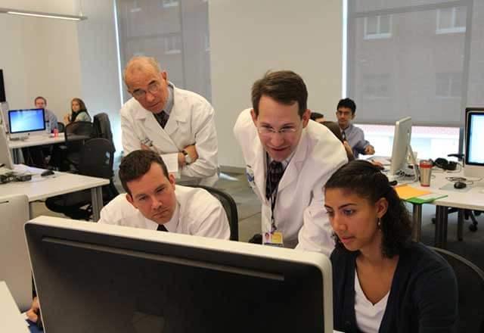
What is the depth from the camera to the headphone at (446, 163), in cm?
354.7
